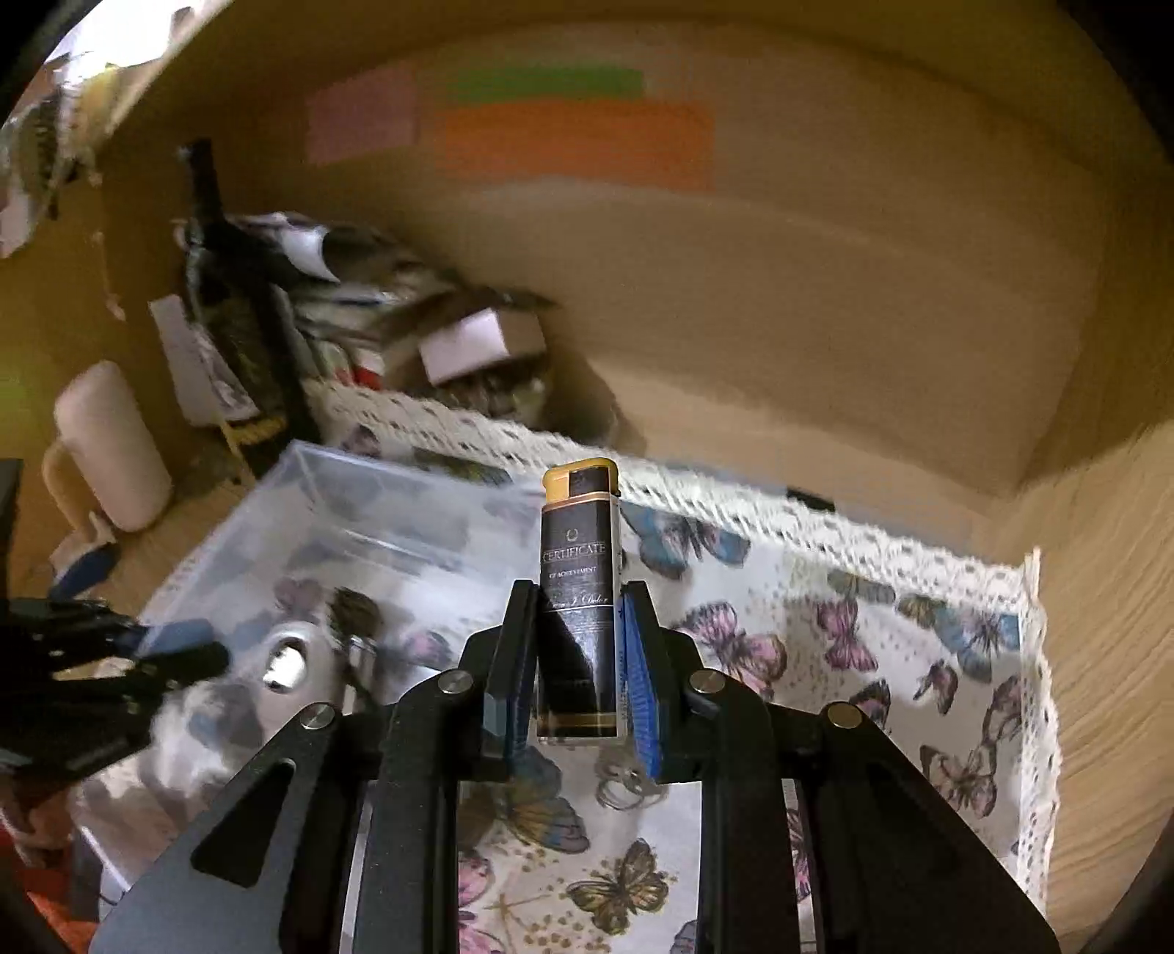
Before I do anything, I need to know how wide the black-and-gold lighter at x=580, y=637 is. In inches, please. approximately 0.8 inches
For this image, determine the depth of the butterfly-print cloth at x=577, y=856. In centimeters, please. approximately 15.0 centimeters
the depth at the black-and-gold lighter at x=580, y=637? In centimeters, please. approximately 10.9 centimeters
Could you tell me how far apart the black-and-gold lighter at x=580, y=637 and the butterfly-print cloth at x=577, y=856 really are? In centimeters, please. approximately 13.1 centimeters
